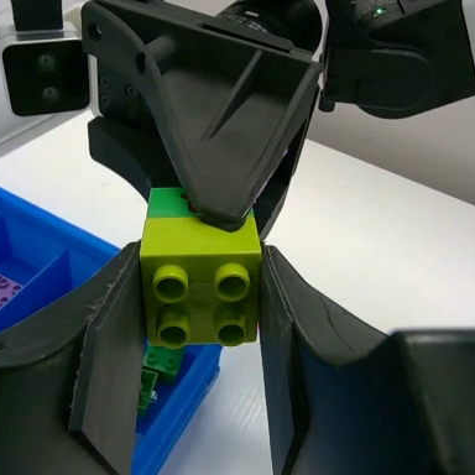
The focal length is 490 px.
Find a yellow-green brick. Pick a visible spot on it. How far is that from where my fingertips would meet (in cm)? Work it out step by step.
Where the fingertips would meet: pixel (202, 258), depth ≈ 14.9 cm
Yellow-green brick: pixel (199, 269), depth ≈ 12.4 cm
Forward = object depth − fingertip depth = 12.4 − 14.9 = -2.5 cm
Right of the fingertips ≈ 0.0 cm
Down from the fingertips ≈ 0.0 cm
Total distance = √(forward² + right² + down²) = √((-2.5)² + 0.0² + 0.0²) = 2.5 cm
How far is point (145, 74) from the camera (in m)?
0.18
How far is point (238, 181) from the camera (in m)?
0.15
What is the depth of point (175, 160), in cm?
15.6
